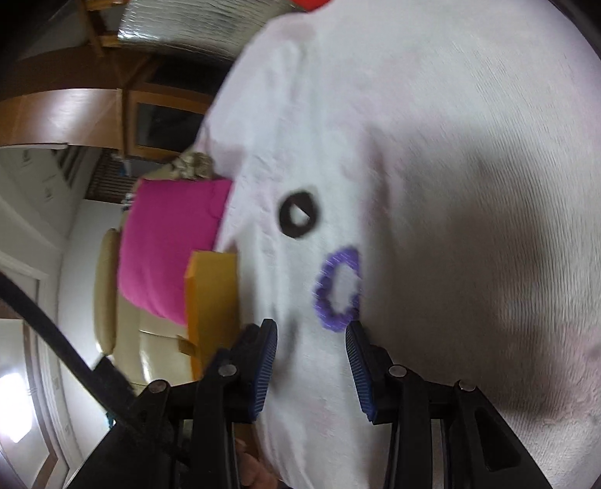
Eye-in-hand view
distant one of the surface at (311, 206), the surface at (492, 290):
surface at (311, 206)
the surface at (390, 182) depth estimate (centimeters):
12.0
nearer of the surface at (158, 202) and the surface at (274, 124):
surface at (274, 124)
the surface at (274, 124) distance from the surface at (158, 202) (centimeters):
39.1
